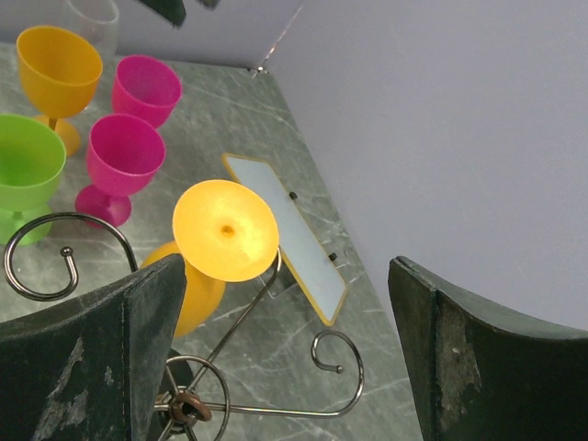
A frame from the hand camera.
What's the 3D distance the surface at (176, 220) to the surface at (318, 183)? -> Straight line: 62.2 cm.
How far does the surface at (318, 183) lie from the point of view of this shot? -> I'd estimate 83.1 cm.
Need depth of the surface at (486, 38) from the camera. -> The surface at (486, 38) sits about 54.4 cm away.
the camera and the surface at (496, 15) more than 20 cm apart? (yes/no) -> yes
